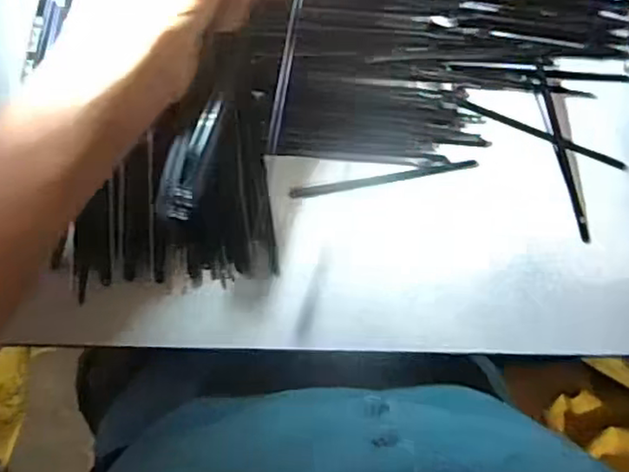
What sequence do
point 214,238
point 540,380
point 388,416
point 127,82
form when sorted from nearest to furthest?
1. point 127,82
2. point 388,416
3. point 214,238
4. point 540,380

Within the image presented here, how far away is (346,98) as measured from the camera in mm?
332

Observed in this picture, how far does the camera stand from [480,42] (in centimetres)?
33.7

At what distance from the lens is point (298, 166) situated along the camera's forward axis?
13.17 inches

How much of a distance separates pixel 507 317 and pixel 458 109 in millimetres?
113

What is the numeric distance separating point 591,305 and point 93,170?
266 millimetres

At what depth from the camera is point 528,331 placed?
34.8 cm

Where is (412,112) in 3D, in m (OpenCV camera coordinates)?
(0.050, -0.063, 0.338)

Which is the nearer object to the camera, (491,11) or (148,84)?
(148,84)

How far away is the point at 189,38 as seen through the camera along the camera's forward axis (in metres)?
0.241

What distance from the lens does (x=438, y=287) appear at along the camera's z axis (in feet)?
1.132

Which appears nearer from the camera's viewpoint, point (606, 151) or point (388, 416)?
point (388, 416)

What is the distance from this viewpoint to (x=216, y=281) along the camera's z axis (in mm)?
333

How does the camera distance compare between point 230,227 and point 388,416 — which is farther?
point 230,227

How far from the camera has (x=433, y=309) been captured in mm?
345

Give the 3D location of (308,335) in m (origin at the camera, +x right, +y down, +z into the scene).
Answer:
(-0.003, 0.053, 0.339)

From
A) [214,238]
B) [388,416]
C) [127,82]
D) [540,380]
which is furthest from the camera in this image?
[540,380]

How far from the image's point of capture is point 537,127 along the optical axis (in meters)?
0.344

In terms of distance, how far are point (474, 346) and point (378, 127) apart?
126mm

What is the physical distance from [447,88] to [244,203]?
0.120 metres

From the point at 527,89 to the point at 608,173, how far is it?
0.065 m

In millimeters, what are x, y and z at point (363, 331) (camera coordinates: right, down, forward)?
(26, 51, 343)
